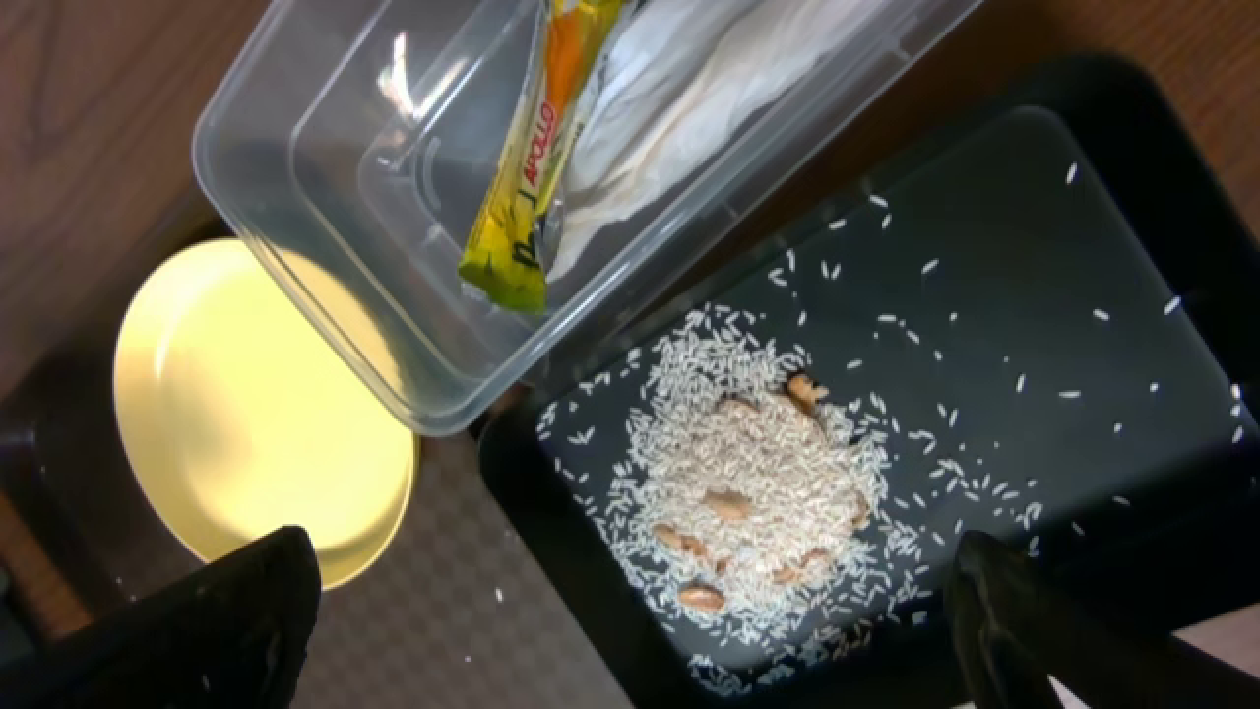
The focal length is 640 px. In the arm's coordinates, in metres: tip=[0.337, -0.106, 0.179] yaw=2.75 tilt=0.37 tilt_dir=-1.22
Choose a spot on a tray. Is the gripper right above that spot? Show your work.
Tray: at (1056, 249)
Spot straight below the gripper: (736, 367)
Offset right in the image ≈ 0.116 m
Offset up in the image ≈ 0.050 m
Image right, in the arm's axes = (cos(yaw), sin(yaw)) = (cos(2.75), sin(2.75)) = (-0.924, 0.382)
Image up, in the arm's axes = (-sin(yaw), cos(yaw)) = (-0.382, -0.924)
Move = offset right × image right + offset up × image up = 0.116 × (-0.924, 0.382) + 0.050 × (-0.382, -0.924) = (-0.126, -0.002) m
New position = tip + move = (0.337, -0.106) + (-0.126, -0.002) = (0.211, -0.108) m
Distance to move = √((-0.126)² + (-0.002)²) = 0.126 m
Lined up (within 0.02 m)? 0.126 ≥ 0.02, so no
